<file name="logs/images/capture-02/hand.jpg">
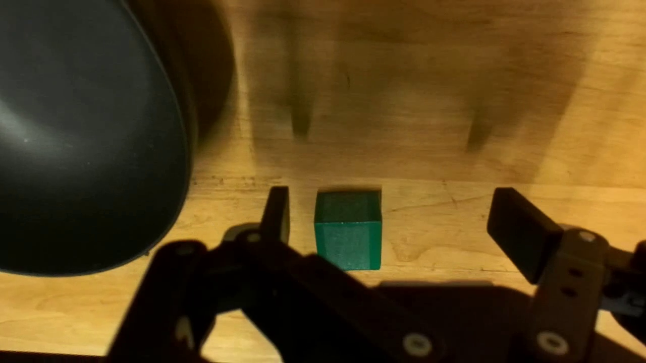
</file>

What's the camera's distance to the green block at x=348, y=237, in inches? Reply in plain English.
7.9 inches or so.
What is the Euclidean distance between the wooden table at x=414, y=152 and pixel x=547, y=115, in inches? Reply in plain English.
It's about 2.6 inches.
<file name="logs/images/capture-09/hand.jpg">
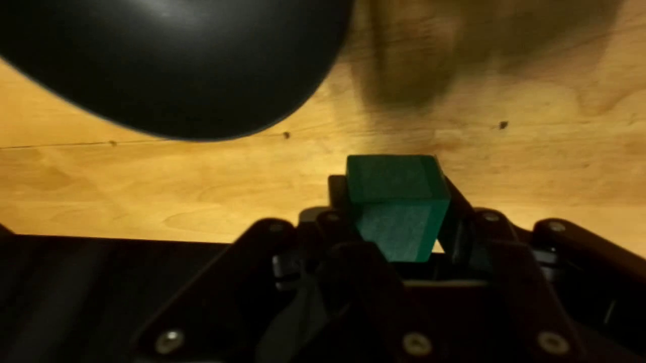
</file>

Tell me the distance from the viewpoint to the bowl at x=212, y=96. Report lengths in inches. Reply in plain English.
Roughly 7.4 inches.
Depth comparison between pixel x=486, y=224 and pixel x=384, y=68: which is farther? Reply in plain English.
That's pixel x=384, y=68.
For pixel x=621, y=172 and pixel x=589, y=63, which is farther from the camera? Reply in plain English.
Farther: pixel x=621, y=172
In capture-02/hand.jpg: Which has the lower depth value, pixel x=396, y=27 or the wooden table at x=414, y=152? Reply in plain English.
The closer one is pixel x=396, y=27.
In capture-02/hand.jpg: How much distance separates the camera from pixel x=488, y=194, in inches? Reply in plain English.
Estimated at 8.2 inches.
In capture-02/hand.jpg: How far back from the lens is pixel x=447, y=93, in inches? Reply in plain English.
Estimated at 7.0 inches.
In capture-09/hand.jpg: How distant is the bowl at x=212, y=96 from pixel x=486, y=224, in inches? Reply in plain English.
Best guess: 5.5 inches.
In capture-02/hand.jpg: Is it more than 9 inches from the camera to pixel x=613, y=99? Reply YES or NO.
NO
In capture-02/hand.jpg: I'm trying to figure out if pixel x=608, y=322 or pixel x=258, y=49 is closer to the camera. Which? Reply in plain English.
Should be pixel x=258, y=49.
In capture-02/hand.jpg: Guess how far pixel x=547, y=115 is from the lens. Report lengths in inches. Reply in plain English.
The depth is 7.1 inches.
